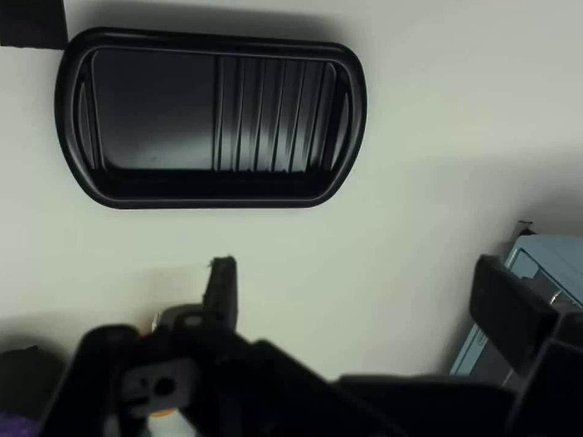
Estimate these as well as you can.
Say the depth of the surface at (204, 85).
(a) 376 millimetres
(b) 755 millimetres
(a) 376 millimetres
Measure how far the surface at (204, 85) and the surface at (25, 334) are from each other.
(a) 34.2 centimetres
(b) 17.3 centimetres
(a) 34.2 centimetres
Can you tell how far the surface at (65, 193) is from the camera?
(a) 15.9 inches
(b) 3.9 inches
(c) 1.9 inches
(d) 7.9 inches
(a) 15.9 inches
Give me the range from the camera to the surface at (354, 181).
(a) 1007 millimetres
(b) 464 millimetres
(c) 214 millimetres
(b) 464 millimetres
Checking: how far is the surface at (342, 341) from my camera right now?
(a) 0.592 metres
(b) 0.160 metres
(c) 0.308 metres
(a) 0.592 metres
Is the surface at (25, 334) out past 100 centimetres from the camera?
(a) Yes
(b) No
(b) No
